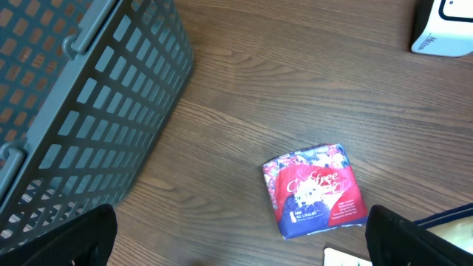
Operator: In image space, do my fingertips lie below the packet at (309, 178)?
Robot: yes
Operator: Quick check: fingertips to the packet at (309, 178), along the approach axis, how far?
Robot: 0.221 m
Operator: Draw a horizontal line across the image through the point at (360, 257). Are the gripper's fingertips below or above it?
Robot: above
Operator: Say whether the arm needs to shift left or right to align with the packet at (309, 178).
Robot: right
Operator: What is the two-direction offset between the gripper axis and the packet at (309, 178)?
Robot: right by 0.108 m / down by 0.145 m
